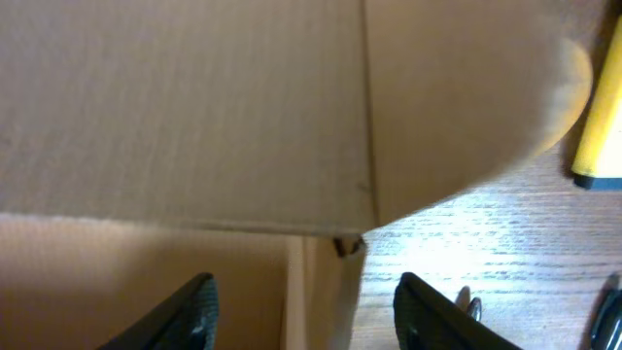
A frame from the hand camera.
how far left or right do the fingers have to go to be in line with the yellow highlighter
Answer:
Right: 14.4 cm.
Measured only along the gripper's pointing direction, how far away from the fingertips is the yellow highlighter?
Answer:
About 7.3 cm.
